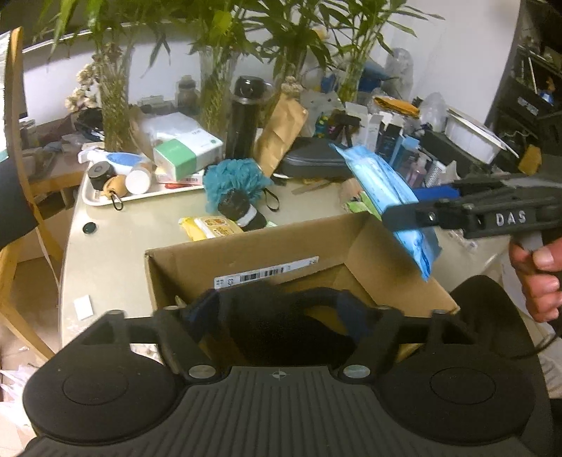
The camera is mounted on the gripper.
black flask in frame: Yes.
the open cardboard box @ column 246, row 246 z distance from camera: 9.8 inches.
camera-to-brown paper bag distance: 23.3 inches.
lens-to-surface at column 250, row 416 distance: 1.8 inches.
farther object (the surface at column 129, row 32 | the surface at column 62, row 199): The surface at column 62, row 199.
